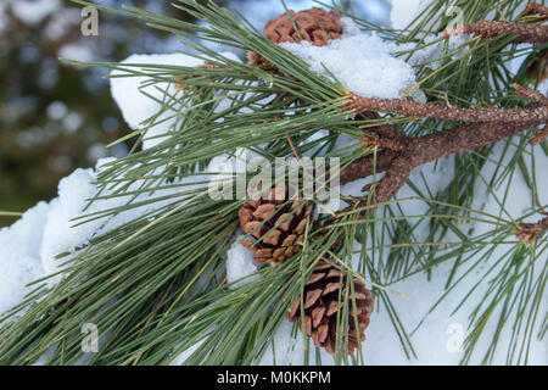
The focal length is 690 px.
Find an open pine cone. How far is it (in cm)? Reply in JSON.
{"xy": [306, 29], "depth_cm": 40.7}
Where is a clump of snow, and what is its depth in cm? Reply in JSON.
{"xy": [359, 62], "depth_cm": 36.8}
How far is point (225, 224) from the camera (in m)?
0.387
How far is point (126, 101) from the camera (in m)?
0.467
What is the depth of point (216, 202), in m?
0.379
